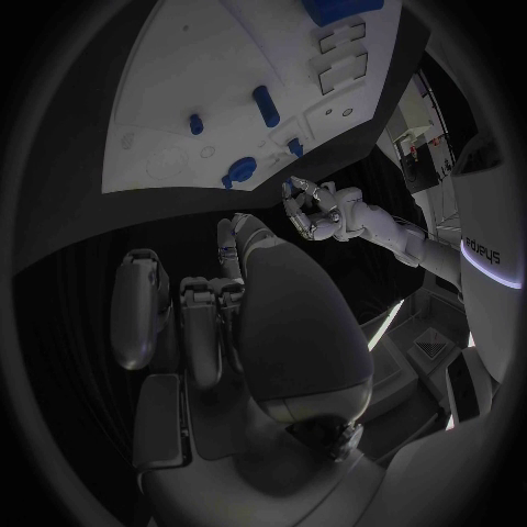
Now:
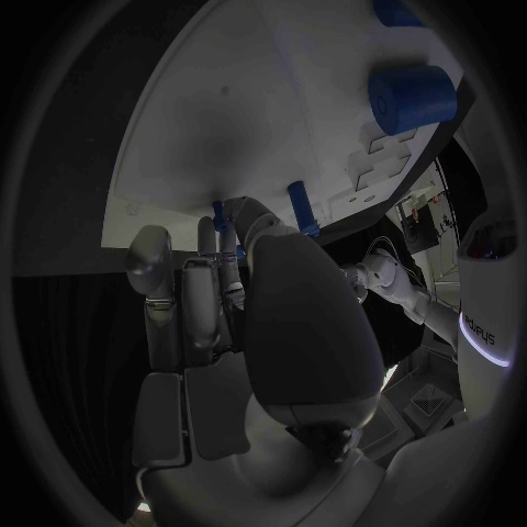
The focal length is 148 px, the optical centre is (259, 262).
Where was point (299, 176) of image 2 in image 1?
[260, 81]
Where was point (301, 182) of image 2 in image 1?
[264, 87]
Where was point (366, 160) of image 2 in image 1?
[321, 60]
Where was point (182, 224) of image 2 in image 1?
[170, 152]
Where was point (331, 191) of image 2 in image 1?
[303, 103]
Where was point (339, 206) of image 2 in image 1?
[317, 121]
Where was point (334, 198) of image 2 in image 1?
[308, 110]
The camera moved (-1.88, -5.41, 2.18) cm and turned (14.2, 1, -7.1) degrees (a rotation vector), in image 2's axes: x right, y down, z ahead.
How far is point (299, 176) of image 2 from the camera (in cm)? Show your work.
Match in image 1: (260, 81)
Lens distortion: too large to triangulate
Depth by eye ≈ 11.7 cm
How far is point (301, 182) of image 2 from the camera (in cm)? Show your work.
Match in image 1: (264, 87)
Lens distortion: too large to triangulate
Depth by eye ≈ 12.2 cm
